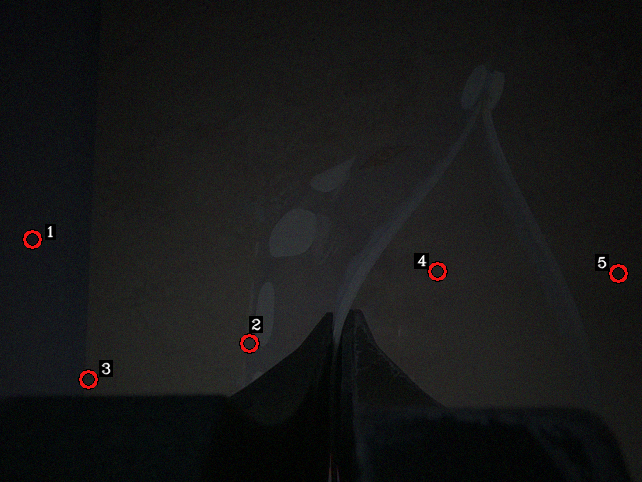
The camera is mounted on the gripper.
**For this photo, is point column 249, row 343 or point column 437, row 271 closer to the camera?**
point column 437, row 271

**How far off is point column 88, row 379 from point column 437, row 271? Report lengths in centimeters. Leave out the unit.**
39

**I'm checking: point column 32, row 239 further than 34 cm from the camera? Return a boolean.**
true

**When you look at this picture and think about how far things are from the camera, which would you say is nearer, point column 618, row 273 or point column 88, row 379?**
point column 618, row 273

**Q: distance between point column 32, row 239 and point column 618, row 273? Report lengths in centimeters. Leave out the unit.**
56

